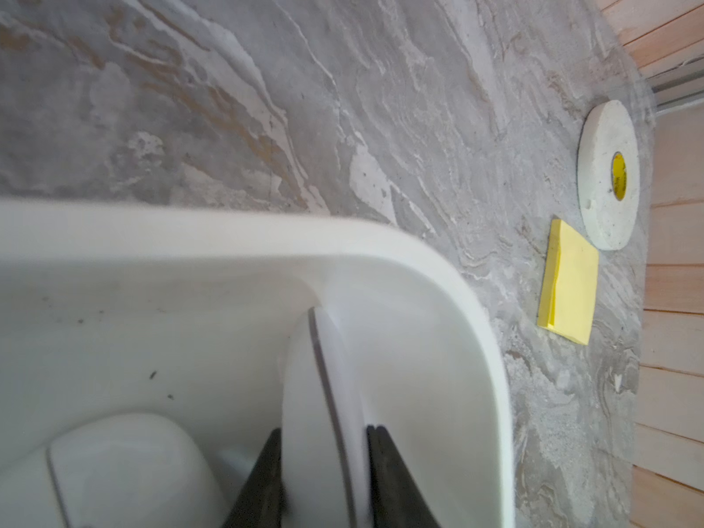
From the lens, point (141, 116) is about 0.085m away.
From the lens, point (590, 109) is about 0.277m away.
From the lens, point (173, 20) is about 0.090m away.
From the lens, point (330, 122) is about 0.122m away.
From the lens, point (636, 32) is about 0.323m away.
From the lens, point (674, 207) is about 0.408m away.
